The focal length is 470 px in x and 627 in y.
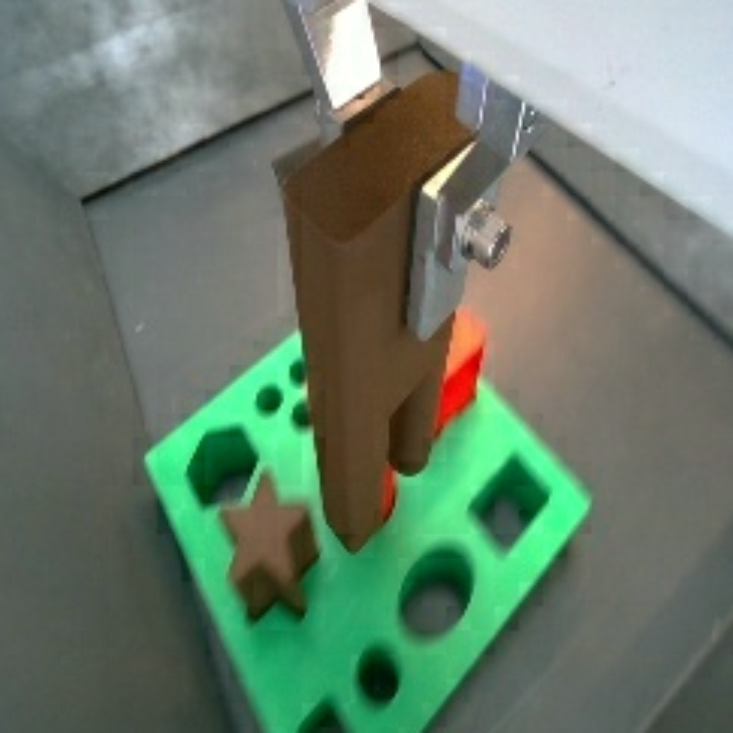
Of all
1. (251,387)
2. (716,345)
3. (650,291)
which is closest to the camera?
(251,387)

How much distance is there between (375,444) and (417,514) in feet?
0.499

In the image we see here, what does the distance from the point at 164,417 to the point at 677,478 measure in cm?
44.1

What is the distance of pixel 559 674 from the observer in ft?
1.050

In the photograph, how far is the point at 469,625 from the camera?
0.290 metres

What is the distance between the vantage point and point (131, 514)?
351mm

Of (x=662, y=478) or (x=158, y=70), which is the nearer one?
(x=662, y=478)

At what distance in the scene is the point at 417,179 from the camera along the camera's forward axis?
124 mm

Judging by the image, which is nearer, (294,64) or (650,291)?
(650,291)

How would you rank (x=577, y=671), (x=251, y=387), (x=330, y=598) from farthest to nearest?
(x=251, y=387) → (x=577, y=671) → (x=330, y=598)

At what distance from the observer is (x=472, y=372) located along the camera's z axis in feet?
1.111

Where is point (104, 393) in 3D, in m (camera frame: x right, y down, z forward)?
(-0.226, 0.018, 0.403)

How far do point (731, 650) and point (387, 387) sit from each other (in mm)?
305

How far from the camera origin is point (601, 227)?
52.2 centimetres

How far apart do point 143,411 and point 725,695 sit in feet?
1.510

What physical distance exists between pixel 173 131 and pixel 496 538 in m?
0.526

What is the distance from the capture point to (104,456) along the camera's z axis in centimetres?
36.4

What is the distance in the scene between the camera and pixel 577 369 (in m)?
0.437

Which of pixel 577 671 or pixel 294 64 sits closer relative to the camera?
pixel 577 671

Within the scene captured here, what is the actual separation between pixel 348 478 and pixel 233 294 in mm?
348

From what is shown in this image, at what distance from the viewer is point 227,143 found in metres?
0.619

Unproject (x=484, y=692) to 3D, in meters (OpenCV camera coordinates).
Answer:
(0.079, 0.165, 0.317)

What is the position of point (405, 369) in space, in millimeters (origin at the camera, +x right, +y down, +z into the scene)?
(14, 1, 173)
